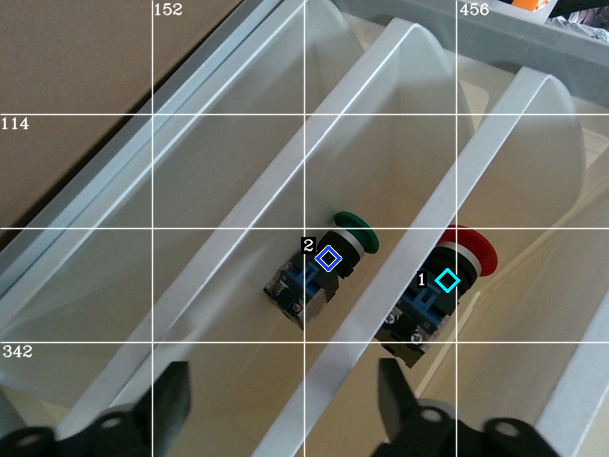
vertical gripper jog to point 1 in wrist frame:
up: 3.0 cm
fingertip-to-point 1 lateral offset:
right: 9.2 cm
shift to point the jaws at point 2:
right: 2.4 cm and up: 3.6 cm
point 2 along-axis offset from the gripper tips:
9.7 cm
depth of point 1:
21.5 cm
